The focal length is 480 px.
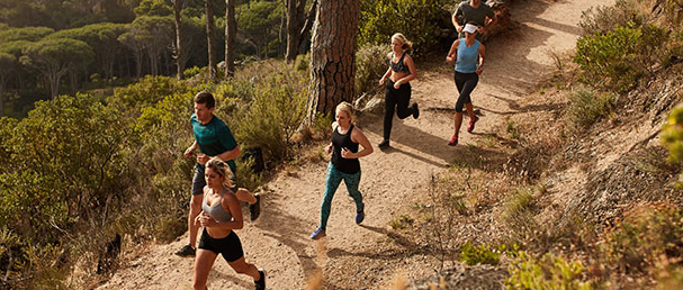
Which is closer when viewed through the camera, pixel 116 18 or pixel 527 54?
pixel 527 54

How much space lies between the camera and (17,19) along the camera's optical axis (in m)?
60.9

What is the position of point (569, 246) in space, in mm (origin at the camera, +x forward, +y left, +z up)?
(3902, -1873, -835)

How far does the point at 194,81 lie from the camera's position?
63.7 ft

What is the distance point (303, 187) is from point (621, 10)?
822 cm

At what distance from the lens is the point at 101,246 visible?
6.35m

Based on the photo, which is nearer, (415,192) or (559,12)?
(415,192)

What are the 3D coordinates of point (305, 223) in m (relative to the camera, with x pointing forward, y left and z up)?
(6.51, 0.48, -1.06)

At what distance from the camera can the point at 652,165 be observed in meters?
4.44

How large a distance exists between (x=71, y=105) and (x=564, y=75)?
9.45 metres

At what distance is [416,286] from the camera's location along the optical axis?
12.1 ft

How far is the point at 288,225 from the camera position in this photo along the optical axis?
647 cm

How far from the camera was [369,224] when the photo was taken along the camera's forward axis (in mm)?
6123

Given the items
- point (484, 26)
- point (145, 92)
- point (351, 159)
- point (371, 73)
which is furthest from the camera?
point (145, 92)

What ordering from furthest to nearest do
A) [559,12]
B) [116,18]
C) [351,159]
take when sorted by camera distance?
[116,18] → [559,12] → [351,159]

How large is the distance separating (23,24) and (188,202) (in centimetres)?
6779

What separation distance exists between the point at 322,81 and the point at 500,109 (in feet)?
10.8

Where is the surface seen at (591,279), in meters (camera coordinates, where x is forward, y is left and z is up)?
(3.08, -1.62, -0.87)

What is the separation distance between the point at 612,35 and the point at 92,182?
8817mm

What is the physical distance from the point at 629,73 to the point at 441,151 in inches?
113

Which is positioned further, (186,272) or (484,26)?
(484,26)

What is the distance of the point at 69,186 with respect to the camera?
27.7ft

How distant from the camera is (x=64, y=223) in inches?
312
